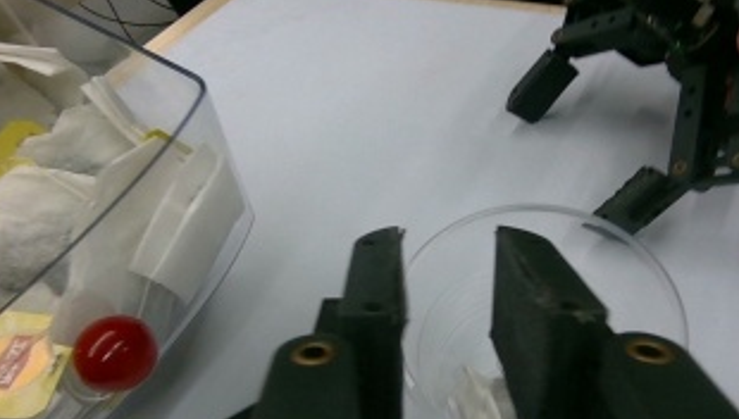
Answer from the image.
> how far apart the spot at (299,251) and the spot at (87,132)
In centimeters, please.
Looks like 13.5 cm.
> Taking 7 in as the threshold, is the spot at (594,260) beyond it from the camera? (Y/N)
Y
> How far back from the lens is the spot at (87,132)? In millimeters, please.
That's 167 mm.
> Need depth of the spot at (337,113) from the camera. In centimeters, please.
35.8 cm from the camera.
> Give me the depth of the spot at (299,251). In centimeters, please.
I'd say 28.3 cm.
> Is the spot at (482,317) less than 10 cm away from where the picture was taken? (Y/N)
N
